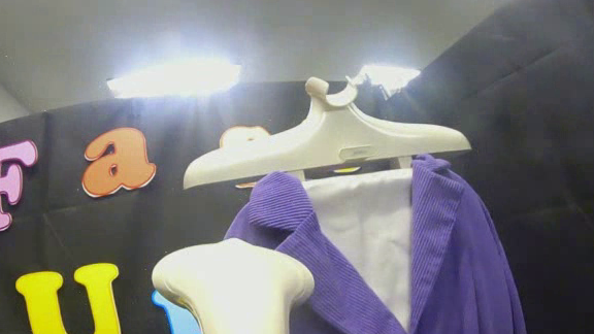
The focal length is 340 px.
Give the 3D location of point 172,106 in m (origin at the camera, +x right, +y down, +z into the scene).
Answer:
(-0.414, -0.253, 1.097)

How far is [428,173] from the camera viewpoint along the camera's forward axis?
0.377 m

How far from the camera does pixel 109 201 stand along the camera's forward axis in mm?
864

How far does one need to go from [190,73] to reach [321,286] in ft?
10.826

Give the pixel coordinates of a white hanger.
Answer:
(330,145)

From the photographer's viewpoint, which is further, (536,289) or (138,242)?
(138,242)

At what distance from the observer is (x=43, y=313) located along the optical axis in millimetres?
631

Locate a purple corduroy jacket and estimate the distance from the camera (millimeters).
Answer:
(463, 314), 311 millimeters

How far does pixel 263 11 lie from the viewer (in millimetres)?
2508

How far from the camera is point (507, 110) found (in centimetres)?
78.3

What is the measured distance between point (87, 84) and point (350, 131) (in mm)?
3114

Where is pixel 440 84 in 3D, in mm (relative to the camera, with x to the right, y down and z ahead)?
(492, -347, 1065)

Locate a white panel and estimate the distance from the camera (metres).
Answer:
(371,232), 0.357 metres

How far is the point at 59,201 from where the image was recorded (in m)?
0.803

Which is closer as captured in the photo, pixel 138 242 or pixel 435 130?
pixel 435 130

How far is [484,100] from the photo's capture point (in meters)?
0.871

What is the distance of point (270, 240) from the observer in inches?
12.62

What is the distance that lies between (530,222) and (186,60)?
301.9 cm

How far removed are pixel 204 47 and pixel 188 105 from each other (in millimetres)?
2015

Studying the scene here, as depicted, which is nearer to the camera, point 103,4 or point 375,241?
point 375,241
